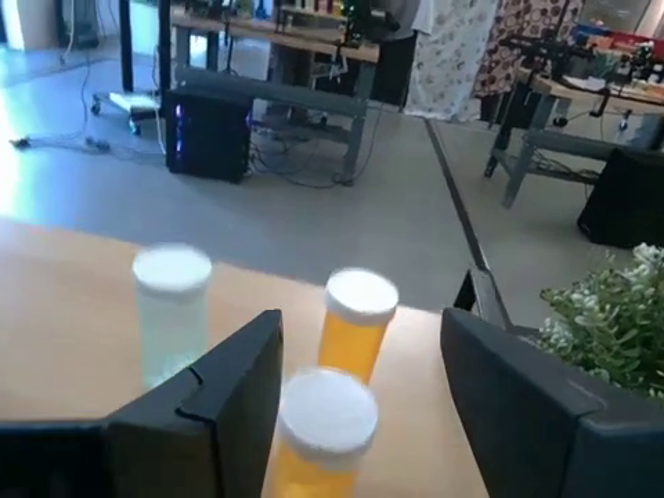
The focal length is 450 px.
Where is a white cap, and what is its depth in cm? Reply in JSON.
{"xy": [360, 292], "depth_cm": 16.4}
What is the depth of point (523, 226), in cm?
294.8
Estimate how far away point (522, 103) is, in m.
3.45
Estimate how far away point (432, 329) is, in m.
0.25
